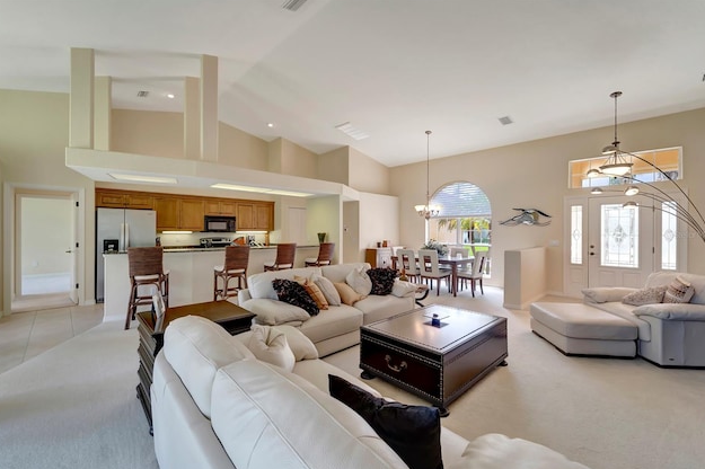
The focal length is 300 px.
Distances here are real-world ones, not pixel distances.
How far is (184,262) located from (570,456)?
17.6 feet

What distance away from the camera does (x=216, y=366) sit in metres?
1.12

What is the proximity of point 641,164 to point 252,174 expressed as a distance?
23.1 feet

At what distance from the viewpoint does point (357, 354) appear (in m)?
3.24

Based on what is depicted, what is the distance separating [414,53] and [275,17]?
1.84 metres

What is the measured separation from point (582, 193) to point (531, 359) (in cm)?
441

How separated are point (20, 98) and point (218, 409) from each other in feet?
22.9

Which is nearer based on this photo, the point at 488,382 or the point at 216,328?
the point at 216,328

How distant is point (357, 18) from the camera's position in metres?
3.68

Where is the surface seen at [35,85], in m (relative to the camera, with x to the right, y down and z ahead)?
(-5.05, -2.38, 4.83)

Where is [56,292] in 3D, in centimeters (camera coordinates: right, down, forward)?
(-608, 120, 623)

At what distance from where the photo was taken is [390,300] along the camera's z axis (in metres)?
3.91

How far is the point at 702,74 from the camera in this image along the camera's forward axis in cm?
411

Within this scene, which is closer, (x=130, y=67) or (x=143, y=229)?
(x=130, y=67)

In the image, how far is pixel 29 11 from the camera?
3055 mm

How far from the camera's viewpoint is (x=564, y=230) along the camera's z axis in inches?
243

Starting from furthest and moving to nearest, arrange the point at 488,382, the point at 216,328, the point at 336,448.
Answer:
the point at 488,382 > the point at 216,328 > the point at 336,448

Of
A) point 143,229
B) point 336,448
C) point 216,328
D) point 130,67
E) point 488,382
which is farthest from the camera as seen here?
point 143,229

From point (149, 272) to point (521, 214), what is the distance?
715cm

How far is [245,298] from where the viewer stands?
3344 millimetres

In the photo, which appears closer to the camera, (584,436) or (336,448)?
(336,448)

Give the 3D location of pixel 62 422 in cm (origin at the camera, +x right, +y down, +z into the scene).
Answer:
(-204, 132, 213)

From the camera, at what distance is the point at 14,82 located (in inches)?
184
